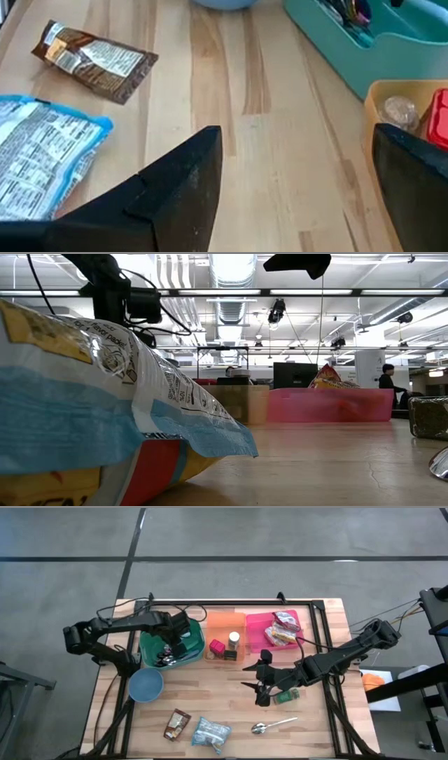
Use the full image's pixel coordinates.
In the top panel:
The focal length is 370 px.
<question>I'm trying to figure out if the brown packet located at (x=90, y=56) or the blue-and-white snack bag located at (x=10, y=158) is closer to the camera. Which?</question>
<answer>The blue-and-white snack bag.</answer>
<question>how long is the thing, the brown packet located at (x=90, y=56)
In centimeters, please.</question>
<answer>Around 12.7 cm, longest side.</answer>
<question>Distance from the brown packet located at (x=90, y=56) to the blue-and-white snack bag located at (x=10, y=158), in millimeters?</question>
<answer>~163 mm</answer>
